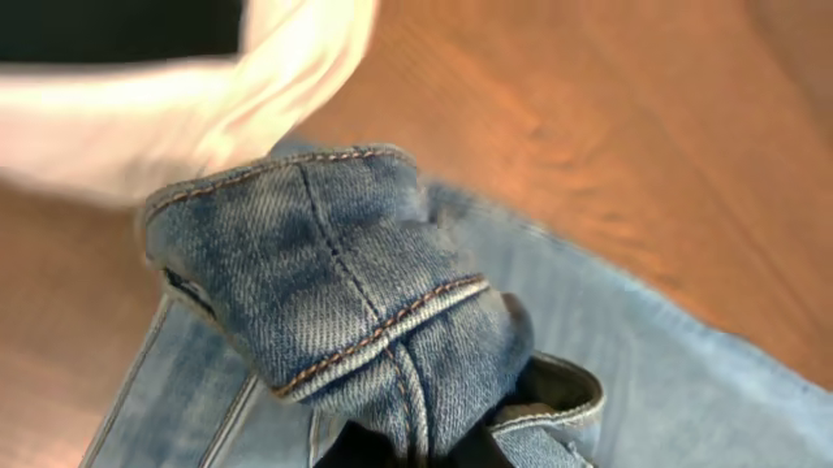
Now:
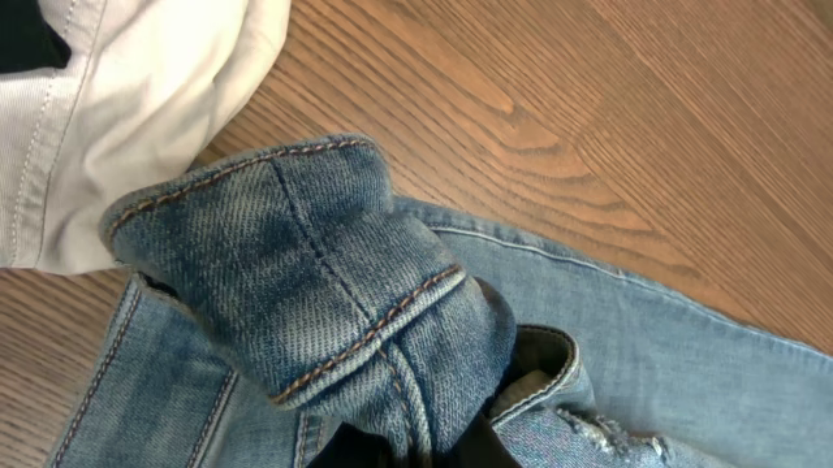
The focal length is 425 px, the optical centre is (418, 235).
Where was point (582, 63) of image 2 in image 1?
[594, 97]
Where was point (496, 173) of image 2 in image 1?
[518, 180]
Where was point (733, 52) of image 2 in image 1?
[719, 100]
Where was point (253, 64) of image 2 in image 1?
[338, 72]
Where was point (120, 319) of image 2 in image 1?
hidden
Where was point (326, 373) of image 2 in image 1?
moved
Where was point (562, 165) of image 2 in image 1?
[572, 180]
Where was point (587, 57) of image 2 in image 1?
[599, 93]
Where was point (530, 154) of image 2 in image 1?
[546, 167]
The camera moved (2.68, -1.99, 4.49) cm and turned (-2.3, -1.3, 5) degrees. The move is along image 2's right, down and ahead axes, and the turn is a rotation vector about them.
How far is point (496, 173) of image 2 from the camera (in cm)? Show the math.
Match in image 1: (518, 180)
Lens distortion: small
Corrected for the turn = (518, 180) rotated by (2.3, 1.3, -5) degrees = (523, 153)
Parallax in x = 523 - 496 = 27 px
Pixels from centre = 523 - 418 = 105 px
Depth = (focal length × move right - pixels from centre × move ahead) / parallax = (425 × 2.68 - 105 × 4.49) / 27 = (1139 - 471.45) / 27 = 667.55 / 27 = 24.7 cm
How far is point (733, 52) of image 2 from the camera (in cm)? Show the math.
Match in image 1: (719, 100)
Lens distortion: small
Corrected for the turn = (719, 100) rotated by (2.3, 1.3, -5) degrees = (724, 51)
Parallax in x = 724 - 733 = -9 px, too small to triangulate
Depth by eye ≈ 31.8 cm
